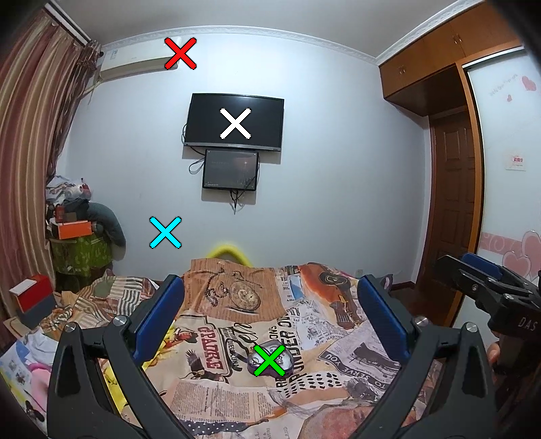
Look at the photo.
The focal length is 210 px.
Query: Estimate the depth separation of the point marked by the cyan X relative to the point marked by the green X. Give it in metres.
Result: Approximately 1.1 metres.
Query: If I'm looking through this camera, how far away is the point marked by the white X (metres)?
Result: Approximately 1.4 metres.
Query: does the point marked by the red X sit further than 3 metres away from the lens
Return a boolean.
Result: False
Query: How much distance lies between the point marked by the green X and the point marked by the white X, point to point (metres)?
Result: Approximately 1.5 metres.
